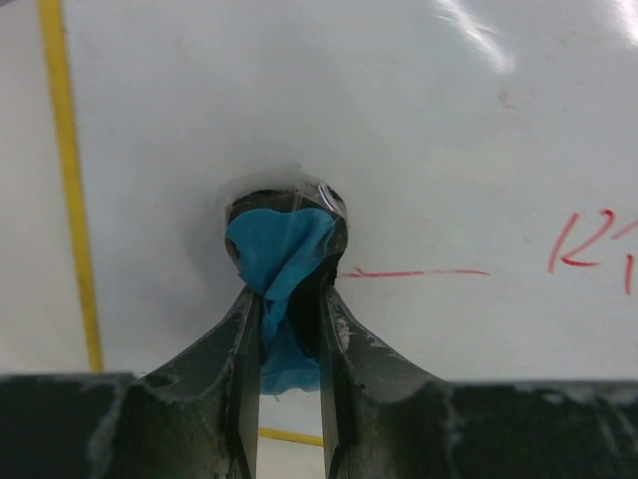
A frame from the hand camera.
Q1. Which object, the small blue eraser @ (277, 244) or the surface at (192, 286), has more distance to the camera?
A: the surface at (192, 286) B: the small blue eraser @ (277, 244)
A1. A

Q2. How far from the camera would you say the surface at (424, 152) is?
A: 8.7 centimeters B: 12.6 centimeters
A2. B

Q3. which one closer to camera, the surface at (540, 347) or the surface at (115, 228)?
A: the surface at (540, 347) B: the surface at (115, 228)
A3. B

Q4. What is the depth value of the surface at (530, 327)?
A: 30.1 centimeters B: 55.2 centimeters C: 16.4 centimeters D: 8.9 centimeters
A4. C

Q5. Measure the small blue eraser @ (277, 244) to the surface at (620, 103), straight line.
A: 5.0 centimeters B: 38.1 centimeters C: 19.4 centimeters D: 9.9 centimeters
A5. D

Q6. Could you estimate how far the surface at (524, 209) is from the camera?
A: 13.6 centimeters B: 7.9 centimeters
A6. A

Q7. What's the depth to the surface at (620, 103)?
A: 18.6 centimeters B: 11.6 centimeters
A7. B

